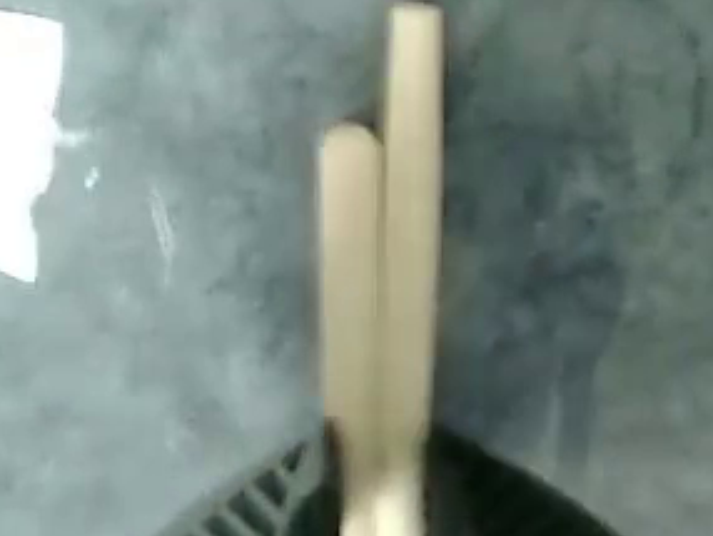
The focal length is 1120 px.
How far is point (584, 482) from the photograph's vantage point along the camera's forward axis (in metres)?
0.128

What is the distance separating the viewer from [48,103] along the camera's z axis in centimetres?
10.9

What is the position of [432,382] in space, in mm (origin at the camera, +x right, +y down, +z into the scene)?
(8, 12, 121)

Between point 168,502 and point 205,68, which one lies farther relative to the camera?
point 168,502

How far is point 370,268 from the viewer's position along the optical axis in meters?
0.114

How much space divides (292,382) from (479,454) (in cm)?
2.2

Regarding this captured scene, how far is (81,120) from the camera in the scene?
0.110 meters

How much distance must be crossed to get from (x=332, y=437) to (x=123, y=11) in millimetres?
49

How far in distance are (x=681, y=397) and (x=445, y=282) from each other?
30 millimetres

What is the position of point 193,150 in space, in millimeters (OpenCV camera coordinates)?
(-16, -11, 111)

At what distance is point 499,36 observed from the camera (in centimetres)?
10.3

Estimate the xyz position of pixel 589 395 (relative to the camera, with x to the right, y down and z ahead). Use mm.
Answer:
(26, 14, 123)

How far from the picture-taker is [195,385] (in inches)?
4.91

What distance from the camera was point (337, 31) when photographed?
104 millimetres

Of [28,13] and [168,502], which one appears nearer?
[28,13]

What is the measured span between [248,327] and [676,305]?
0.149 feet

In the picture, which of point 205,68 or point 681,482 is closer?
point 205,68

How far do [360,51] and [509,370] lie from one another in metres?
0.039

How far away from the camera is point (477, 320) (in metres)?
0.119

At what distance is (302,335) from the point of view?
121 mm
